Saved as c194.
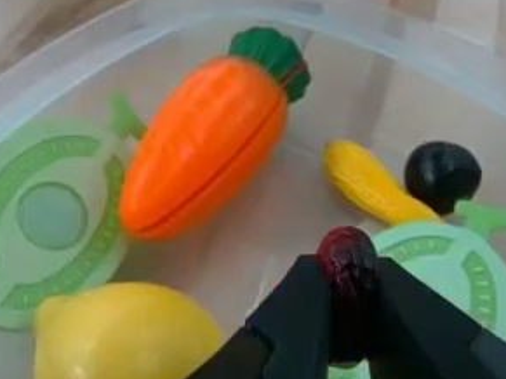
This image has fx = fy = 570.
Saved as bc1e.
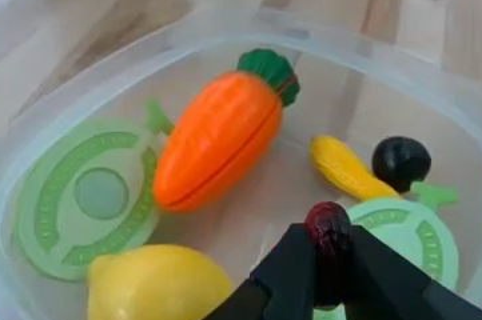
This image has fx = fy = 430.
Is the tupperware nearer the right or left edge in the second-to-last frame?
right
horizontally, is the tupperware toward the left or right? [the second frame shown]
right
